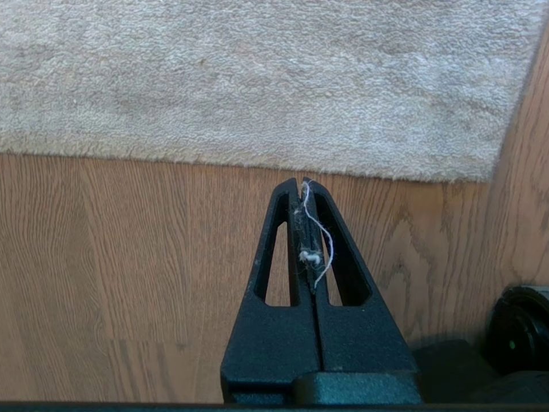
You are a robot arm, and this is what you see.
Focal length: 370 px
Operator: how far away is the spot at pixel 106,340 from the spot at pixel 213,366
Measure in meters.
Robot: Best guess: 0.168 m.
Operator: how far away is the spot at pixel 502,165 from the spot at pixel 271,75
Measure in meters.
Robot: Best guess: 0.289 m.
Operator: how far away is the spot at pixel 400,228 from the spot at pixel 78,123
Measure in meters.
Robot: Best guess: 0.402 m.
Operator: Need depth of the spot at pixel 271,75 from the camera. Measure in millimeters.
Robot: Roughly 390 mm from the viewpoint.
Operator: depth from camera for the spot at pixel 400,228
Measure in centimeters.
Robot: Estimated at 47.1 cm.
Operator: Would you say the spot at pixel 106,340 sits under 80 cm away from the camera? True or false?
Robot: true
